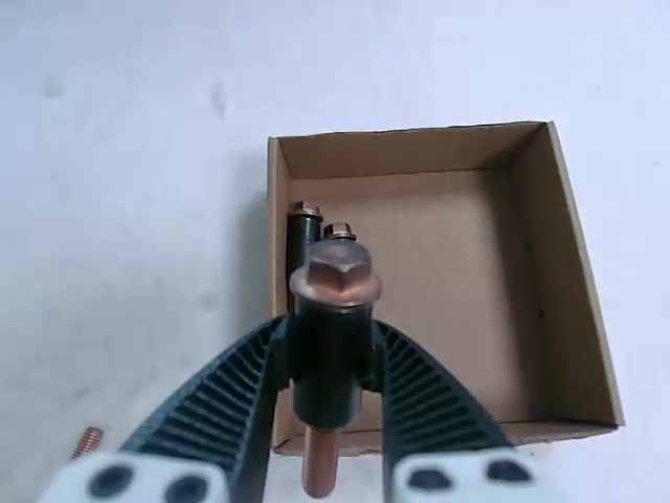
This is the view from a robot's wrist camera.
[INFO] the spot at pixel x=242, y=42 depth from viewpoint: 321 millimetres
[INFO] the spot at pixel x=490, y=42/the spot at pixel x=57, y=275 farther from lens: the spot at pixel x=490, y=42
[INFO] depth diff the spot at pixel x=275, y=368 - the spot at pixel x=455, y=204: -167 millimetres
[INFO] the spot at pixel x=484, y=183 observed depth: 288 millimetres
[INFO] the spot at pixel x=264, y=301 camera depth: 269 millimetres
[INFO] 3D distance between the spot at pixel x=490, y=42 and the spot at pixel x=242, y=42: 168 millimetres
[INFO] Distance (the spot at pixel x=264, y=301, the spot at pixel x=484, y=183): 149 millimetres
